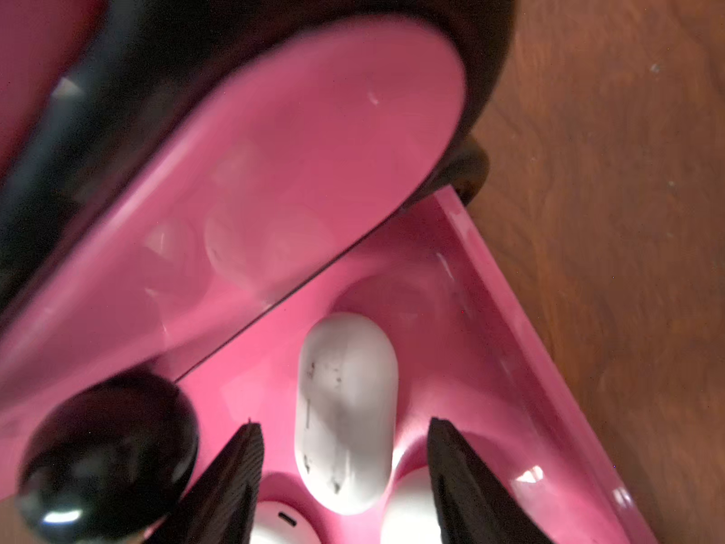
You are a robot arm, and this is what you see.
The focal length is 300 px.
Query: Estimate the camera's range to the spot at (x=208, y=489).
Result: 6.8 cm.
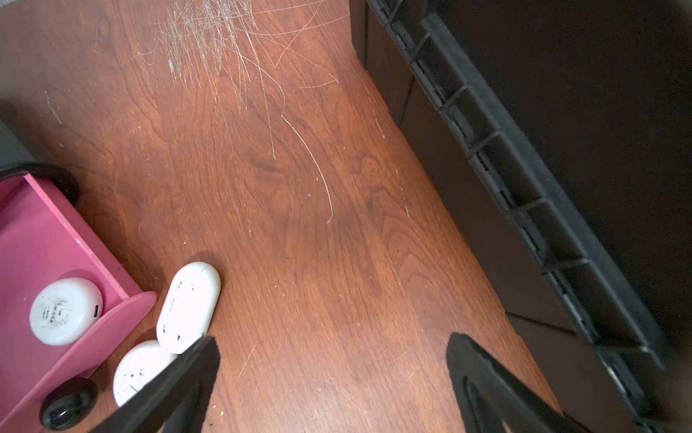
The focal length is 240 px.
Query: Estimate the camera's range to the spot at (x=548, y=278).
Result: 10.5 cm.
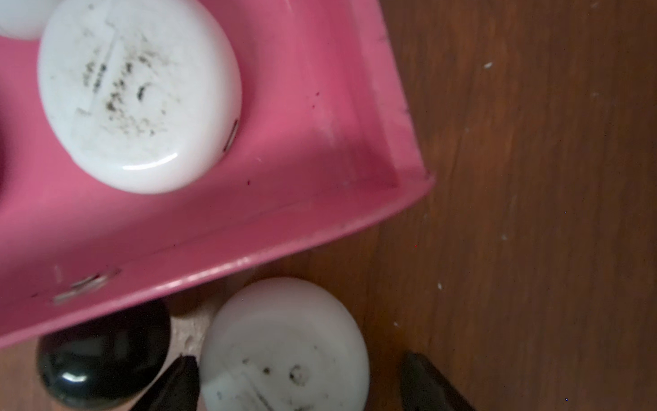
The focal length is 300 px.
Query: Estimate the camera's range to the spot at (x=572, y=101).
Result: 9.5 cm.
